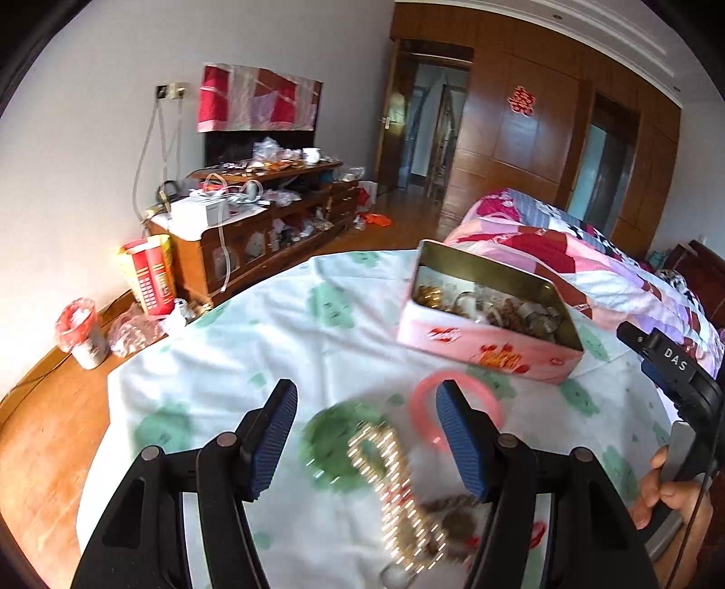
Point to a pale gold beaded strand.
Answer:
(394, 480)

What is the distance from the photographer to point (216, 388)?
17.7cm

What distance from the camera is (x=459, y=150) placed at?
8.265 ft

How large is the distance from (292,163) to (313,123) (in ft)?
2.018

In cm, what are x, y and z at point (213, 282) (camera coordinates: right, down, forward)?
(-63.1, -12.2, 103.1)

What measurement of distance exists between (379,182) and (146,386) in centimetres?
335.0

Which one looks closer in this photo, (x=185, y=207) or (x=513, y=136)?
(x=185, y=207)

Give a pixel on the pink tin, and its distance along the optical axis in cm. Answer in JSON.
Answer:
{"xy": [490, 349], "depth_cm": 23.5}

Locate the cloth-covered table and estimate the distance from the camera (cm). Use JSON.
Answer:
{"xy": [281, 345], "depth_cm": 22.5}

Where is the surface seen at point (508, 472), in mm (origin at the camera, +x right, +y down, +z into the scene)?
(38, 43, 59)

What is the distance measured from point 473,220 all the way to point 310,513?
1134 millimetres

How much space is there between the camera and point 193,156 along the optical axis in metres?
1.025

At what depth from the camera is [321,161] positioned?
1.452 meters

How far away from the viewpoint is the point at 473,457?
0.070 meters

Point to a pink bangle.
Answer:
[422, 399]

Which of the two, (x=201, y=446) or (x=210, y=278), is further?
(x=210, y=278)

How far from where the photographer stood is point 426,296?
28.5cm

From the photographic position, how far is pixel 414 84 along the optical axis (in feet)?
9.272

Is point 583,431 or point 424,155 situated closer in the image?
point 583,431

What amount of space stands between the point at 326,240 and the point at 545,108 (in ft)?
8.632

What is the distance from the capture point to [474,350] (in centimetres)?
24.1
